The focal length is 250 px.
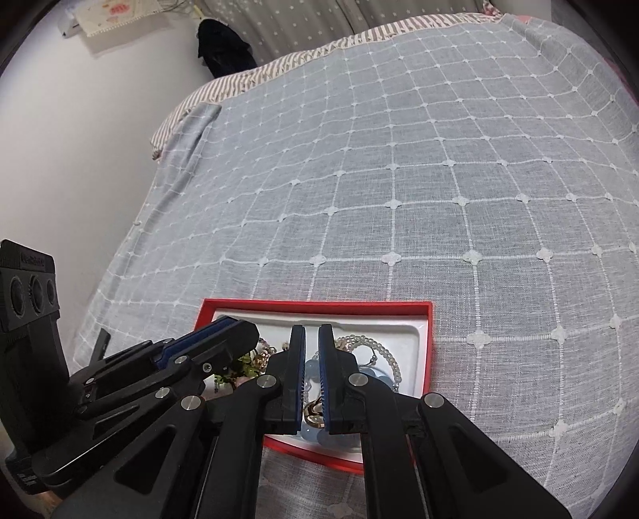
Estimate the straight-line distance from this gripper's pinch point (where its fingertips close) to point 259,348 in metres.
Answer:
0.06

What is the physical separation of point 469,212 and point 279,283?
203mm

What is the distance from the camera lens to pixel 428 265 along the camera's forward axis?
188 millimetres

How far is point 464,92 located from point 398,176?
0.29 meters

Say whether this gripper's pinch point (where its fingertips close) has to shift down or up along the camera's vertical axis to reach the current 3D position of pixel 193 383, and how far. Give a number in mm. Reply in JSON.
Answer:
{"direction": "down", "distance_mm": 19}

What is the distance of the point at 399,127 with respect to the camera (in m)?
0.34

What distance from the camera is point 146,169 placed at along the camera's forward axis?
1.39 metres

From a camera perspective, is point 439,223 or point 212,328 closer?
point 212,328

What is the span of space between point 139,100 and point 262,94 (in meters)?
1.51

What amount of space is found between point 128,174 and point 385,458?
1.94 m

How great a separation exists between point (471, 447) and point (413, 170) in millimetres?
286

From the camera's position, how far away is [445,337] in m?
0.15

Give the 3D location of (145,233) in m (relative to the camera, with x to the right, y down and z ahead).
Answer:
(-0.470, -0.099, 0.570)

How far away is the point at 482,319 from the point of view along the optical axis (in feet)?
0.47

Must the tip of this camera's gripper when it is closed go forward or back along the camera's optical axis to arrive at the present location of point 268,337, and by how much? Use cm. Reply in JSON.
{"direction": "forward", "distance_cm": 4.3}

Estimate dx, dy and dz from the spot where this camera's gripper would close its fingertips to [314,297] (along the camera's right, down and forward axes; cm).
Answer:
(0.1, -1.1, 9.1)

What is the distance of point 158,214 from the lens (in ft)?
1.96

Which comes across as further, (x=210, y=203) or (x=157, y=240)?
(x=157, y=240)

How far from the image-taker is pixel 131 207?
4.343 ft

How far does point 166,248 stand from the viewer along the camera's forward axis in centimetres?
45.7

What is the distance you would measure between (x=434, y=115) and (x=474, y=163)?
164mm

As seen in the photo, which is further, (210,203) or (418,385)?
(210,203)

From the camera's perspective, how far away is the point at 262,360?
163 millimetres

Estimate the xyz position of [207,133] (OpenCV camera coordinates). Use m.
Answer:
(-0.361, -0.466, 0.697)

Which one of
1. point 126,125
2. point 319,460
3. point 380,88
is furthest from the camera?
point 126,125

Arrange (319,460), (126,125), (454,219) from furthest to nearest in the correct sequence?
(126,125) → (454,219) → (319,460)

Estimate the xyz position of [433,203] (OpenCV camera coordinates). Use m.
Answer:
(0.122, -0.066, 0.222)
